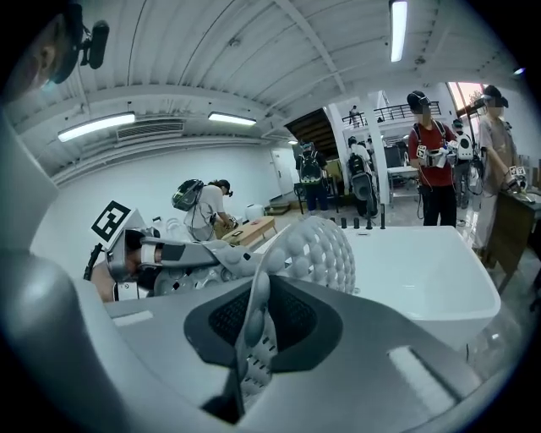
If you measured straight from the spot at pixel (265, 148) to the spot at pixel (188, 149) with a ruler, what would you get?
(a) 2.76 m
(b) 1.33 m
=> a
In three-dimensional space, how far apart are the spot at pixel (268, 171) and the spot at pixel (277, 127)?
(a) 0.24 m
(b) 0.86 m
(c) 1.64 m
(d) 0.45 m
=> c
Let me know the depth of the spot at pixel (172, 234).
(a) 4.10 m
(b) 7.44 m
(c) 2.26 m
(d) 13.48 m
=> c
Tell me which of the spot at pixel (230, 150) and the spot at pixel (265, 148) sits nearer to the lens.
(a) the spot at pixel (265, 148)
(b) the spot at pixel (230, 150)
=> b
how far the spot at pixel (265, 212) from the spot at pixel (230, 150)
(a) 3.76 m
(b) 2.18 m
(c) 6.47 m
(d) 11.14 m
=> b
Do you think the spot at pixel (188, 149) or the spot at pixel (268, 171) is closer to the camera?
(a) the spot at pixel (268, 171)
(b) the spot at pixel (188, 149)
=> b
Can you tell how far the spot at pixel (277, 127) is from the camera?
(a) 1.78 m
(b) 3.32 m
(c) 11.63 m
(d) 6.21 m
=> b
